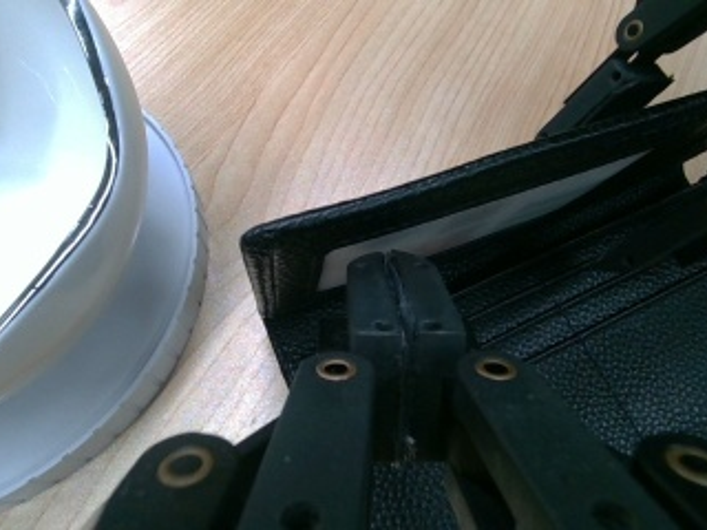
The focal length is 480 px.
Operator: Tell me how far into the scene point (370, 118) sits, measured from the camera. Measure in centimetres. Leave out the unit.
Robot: 21.1
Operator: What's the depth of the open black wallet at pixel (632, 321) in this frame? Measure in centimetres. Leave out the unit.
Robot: 16.9
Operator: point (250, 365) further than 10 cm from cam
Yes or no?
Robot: yes
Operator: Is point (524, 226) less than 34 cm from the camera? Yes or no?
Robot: yes
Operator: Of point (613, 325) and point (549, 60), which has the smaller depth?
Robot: point (613, 325)
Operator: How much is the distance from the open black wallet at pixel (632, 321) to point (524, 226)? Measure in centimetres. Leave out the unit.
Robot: 5.2
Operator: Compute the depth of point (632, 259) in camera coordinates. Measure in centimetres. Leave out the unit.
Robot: 13.9
